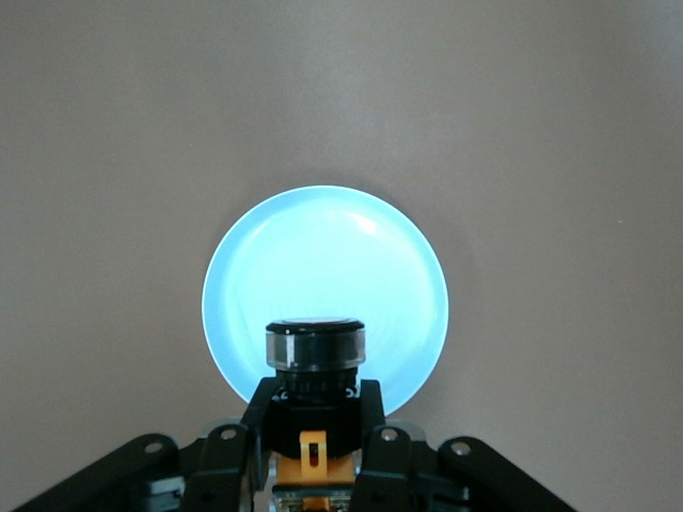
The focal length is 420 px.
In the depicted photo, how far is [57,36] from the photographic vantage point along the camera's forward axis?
328 mm

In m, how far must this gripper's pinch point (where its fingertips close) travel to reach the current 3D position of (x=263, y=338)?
0.173

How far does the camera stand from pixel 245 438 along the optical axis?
0.380 feet

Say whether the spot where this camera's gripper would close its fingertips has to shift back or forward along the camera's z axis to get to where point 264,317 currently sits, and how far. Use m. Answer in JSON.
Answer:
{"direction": "forward", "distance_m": 0.164}

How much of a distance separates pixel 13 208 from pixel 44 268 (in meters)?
0.055

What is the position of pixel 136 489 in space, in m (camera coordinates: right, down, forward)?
(-0.051, 0.055, 0.099)

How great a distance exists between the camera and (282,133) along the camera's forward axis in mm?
325

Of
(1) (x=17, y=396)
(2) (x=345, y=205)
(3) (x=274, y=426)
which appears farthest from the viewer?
(1) (x=17, y=396)

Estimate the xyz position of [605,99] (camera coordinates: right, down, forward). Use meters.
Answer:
(0.200, -0.124, 0.315)

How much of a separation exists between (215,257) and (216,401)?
120 millimetres

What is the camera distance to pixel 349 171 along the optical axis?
1.064ft

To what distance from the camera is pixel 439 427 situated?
0.330 metres

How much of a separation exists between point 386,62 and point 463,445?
0.293m

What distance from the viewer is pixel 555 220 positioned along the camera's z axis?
1.050ft

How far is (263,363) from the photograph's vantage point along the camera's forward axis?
0.329m

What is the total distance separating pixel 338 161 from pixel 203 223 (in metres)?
0.119

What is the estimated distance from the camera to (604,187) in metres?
0.318

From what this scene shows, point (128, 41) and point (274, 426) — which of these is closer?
point (274, 426)

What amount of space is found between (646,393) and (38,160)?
1.705 feet

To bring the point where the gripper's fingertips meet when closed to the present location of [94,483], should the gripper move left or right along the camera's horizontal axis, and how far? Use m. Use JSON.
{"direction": "left", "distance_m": 0.048}

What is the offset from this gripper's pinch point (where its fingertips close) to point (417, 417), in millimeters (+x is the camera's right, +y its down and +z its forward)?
(69, 64, 166)

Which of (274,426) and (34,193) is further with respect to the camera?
(34,193)

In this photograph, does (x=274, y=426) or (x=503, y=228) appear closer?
(x=274, y=426)

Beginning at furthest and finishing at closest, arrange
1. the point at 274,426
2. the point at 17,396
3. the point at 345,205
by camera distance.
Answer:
the point at 17,396
the point at 345,205
the point at 274,426

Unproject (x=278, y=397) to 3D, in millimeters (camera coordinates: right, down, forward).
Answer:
(-24, 49, 147)

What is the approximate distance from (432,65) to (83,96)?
0.279 meters

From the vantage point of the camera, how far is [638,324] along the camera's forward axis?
321 millimetres
